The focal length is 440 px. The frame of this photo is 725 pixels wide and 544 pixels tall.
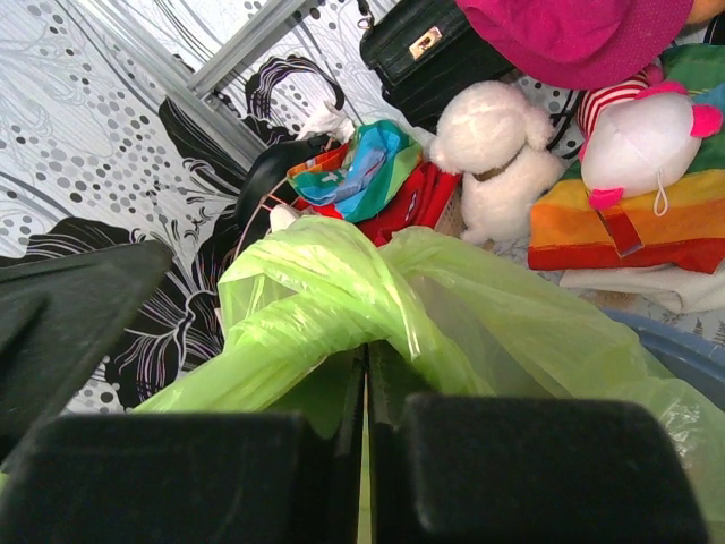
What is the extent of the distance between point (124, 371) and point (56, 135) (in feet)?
1.14

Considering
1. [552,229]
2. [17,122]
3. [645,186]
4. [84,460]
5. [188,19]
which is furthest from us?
[188,19]

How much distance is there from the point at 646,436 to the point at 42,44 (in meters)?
0.83

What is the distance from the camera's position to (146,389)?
64.7 cm

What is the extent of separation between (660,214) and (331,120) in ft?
1.65

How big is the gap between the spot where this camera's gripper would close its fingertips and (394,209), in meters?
0.51

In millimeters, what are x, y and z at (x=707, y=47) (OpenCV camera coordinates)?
(380, -256, 482)

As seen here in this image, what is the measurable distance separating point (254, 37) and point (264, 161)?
0.18 m

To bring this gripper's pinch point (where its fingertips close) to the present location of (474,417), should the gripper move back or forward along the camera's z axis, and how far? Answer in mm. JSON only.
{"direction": "back", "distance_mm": 115}

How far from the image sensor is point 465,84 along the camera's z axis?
563 millimetres

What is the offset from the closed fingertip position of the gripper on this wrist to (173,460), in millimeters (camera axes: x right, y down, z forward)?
(-14, -5, -117)

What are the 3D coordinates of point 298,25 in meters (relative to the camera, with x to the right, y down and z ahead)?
(-0.096, -0.367, 0.634)

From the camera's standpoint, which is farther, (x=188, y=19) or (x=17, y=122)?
(x=188, y=19)

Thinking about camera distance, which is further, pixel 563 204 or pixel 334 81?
pixel 334 81

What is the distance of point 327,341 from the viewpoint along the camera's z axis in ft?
0.38

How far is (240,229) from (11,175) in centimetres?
32.3

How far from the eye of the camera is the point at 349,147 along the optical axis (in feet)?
2.43

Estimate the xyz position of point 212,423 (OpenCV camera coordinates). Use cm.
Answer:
(-1.2, 1.1, 3.4)

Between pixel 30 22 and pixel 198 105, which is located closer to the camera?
pixel 30 22

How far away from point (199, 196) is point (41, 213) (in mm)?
246

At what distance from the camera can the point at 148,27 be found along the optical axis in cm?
69.5

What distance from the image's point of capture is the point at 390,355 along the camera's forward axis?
0.364 feet

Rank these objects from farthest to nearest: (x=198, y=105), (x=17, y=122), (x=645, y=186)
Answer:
(x=198, y=105), (x=17, y=122), (x=645, y=186)

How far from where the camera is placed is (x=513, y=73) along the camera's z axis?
0.59 metres

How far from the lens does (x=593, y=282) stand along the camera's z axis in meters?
0.49

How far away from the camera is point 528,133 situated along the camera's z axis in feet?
1.78

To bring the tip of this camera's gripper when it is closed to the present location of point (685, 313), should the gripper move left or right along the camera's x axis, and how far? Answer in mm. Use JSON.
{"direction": "right", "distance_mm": 316}
